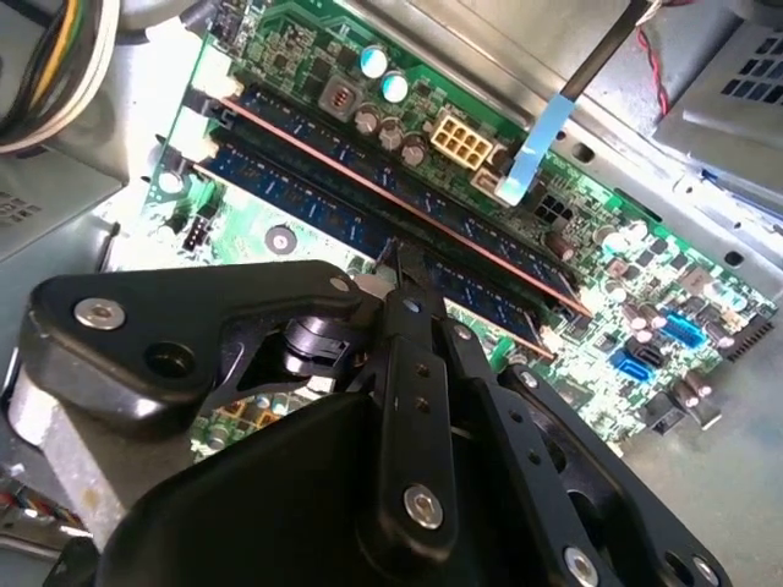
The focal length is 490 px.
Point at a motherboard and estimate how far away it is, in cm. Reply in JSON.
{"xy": [319, 143], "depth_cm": 14.2}
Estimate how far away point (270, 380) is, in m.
0.103
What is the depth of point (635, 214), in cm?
18.3
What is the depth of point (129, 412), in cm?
6.3
